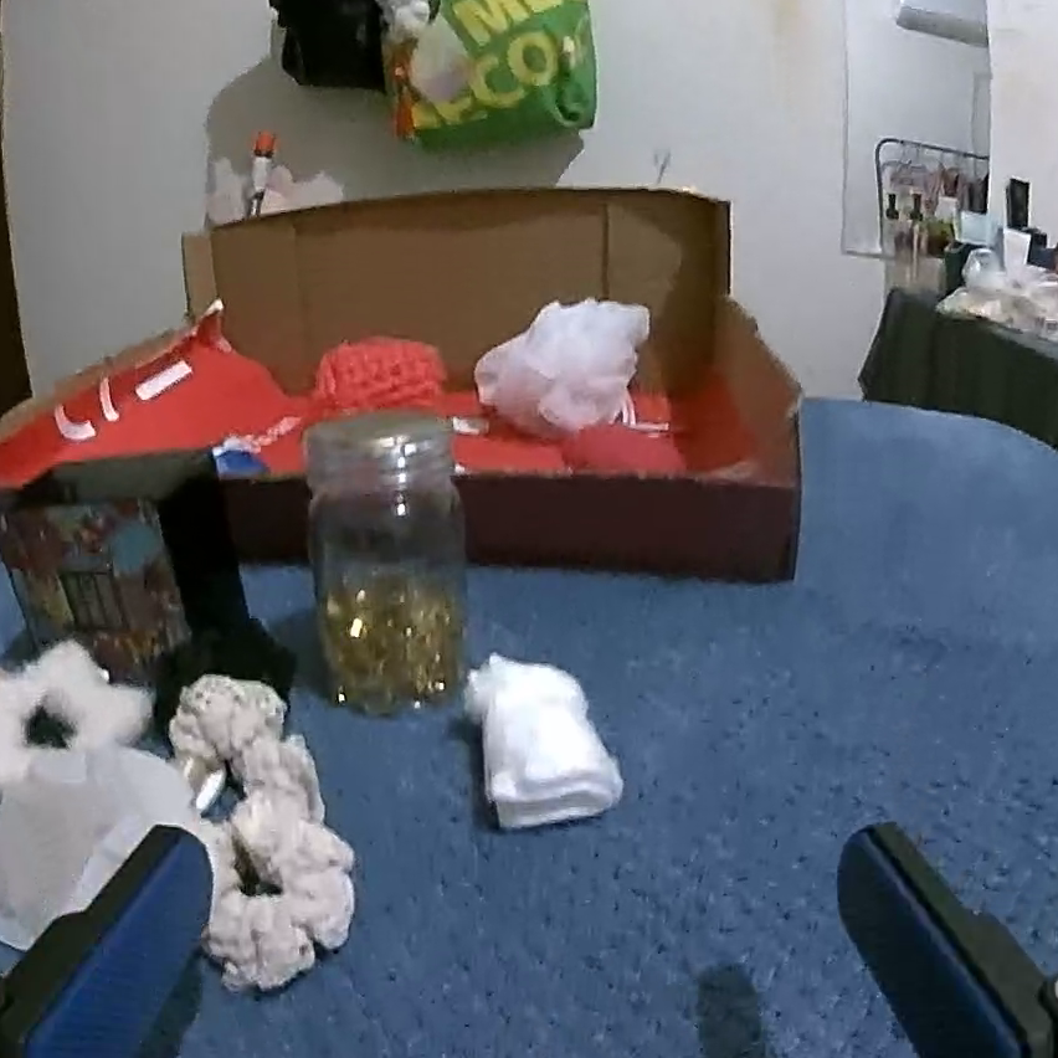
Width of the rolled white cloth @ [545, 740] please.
Approximately 2.8 cm

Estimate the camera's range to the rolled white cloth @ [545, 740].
Approximately 17.3 cm

